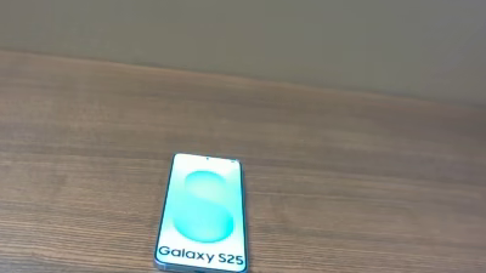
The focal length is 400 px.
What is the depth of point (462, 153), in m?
0.496
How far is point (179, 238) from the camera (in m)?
0.305
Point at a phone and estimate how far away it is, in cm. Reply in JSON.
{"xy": [202, 235], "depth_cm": 31.0}
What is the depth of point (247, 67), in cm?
60.2
